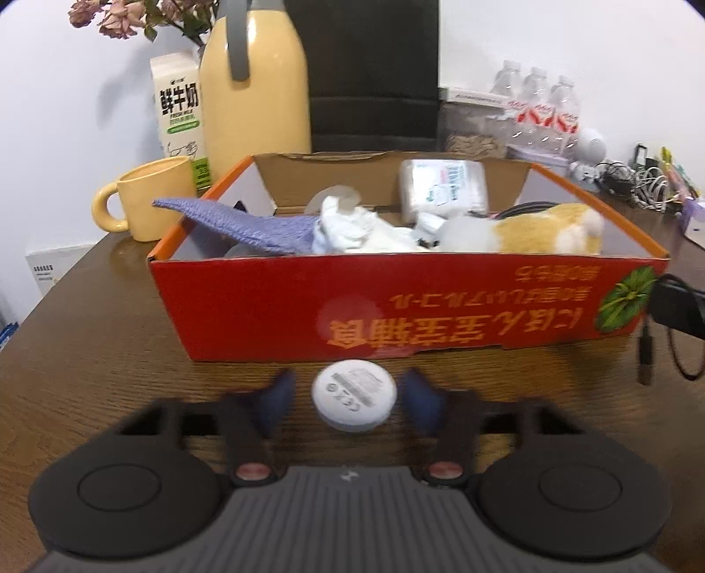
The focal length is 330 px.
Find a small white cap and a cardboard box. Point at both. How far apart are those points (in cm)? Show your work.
Small white cap: pixel (353, 395), depth ≈ 15.4 cm
Cardboard box: pixel (329, 307), depth ≈ 15.5 cm
Gap across the image ≈ 4.4 cm
Depth gap = 15.5 - 15.4 = 0.1 cm
Total distance = √(gap across the image² + depth gap²) = √(4.4² + 0.1²) = 4.4 cm
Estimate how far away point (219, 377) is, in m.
0.17
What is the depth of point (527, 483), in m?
0.05
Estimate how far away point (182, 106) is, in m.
0.38
